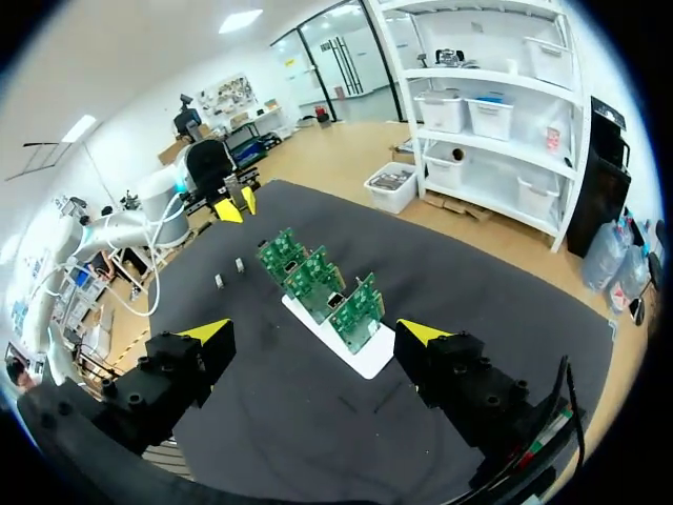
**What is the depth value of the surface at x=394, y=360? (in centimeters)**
27.2 cm.

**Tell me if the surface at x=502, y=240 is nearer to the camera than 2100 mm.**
Yes.

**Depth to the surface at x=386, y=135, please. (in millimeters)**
2620 mm.

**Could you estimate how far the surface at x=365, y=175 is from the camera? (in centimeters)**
206.0 cm.

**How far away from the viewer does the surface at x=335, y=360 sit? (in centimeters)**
30.2 cm.

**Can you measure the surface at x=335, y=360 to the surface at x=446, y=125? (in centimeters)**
135.0 cm.

